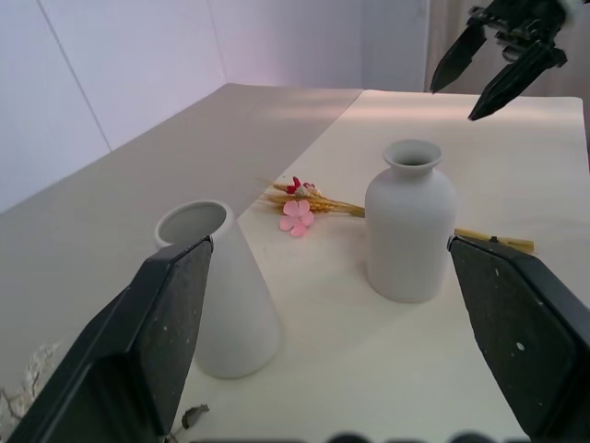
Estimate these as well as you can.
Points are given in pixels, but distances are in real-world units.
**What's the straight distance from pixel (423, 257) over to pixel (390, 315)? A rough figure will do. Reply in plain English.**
Roughly 6 cm in a straight line.

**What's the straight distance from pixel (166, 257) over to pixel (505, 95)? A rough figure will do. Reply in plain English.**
Roughly 32 cm in a straight line.

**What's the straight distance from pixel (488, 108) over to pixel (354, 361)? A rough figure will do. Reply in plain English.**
Roughly 25 cm in a straight line.

